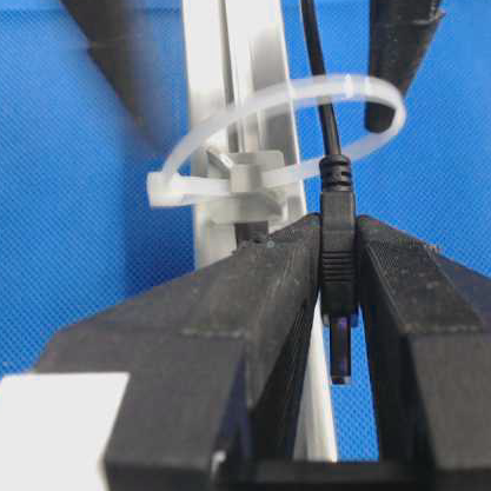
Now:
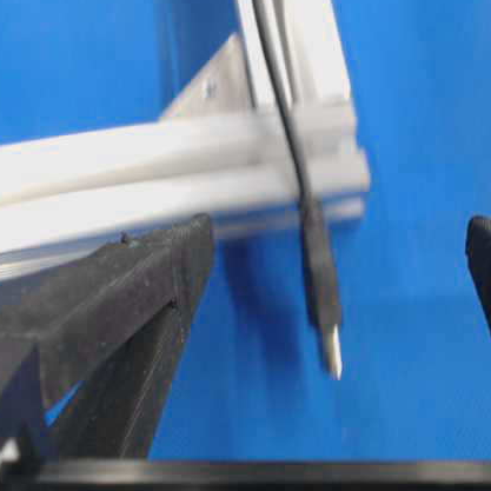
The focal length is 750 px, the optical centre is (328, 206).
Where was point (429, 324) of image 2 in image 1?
out of view
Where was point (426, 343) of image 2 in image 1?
out of view
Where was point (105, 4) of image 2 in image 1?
out of view
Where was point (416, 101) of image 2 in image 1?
out of view
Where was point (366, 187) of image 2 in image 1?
out of view
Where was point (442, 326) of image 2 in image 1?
out of view
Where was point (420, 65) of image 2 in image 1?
out of view
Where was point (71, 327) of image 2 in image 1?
on the gripper
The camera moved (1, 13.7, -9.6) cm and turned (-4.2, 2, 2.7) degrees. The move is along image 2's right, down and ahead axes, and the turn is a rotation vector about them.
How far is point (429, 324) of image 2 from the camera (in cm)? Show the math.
Same point in image 1: out of view, so can't triangulate
Depth ≈ 23.3 cm
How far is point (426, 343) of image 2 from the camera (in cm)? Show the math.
Same point in image 1: out of view, so can't triangulate
Depth ≈ 23.0 cm
